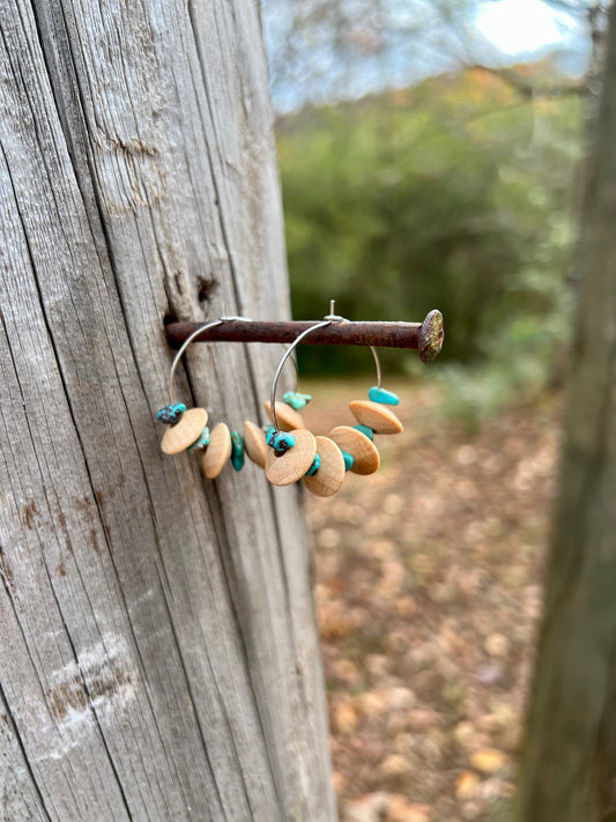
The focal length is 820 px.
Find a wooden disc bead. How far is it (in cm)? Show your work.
Location: (291, 459)
Endpoints: (271, 482), (313, 436)
Size in pixels = sqrt((313 - 271)^2 + (482 - 436)^2) = 62 px
Real size: about 1.2 cm
Depth = focal length * real size / size in pixels = 820 * 1.2 / 62 = 15.9 cm
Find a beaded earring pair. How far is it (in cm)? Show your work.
Location: (283, 431)
Endpoints: (156, 415), (399, 431)
Size in pixels = sqrt((399 - 156)^2 + (431 - 415)^2) = 244 px
Real size: about 5.0 cm
Depth = focal length * real size / size in pixels = 820 * 5.0 / 244 = 16.8 cm
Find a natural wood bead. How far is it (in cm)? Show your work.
Location: (327, 469)
Endpoints: (323, 496), (331, 439)
Size in pixels = sqrt((331 - 323)^2 + (496 - 439)^2) = 58 px
Real size: about 1.1 cm
Depth = focal length * real size / size in pixels = 820 * 1.1 / 58 = 15.6 cm
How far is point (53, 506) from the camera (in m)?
0.160
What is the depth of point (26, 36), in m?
0.148
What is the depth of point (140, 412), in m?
0.170
